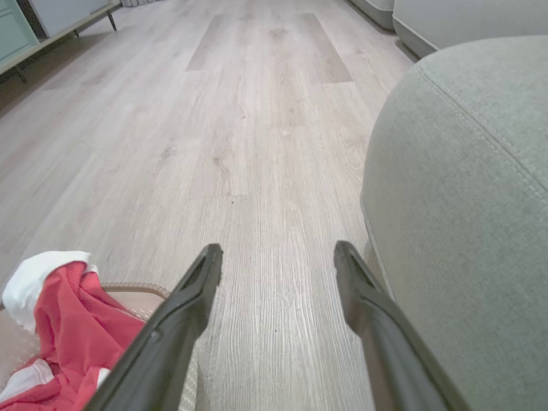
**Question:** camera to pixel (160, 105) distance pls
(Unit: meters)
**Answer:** About 1.161m.

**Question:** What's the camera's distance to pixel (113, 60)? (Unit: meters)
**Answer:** About 1.707m.

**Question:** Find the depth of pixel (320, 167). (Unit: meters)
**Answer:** About 0.766m.

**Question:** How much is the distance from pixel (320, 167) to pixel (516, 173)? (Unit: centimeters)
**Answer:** About 58.3cm.

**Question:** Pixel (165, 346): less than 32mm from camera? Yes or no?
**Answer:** No.

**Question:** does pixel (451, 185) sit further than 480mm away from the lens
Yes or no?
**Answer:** No.

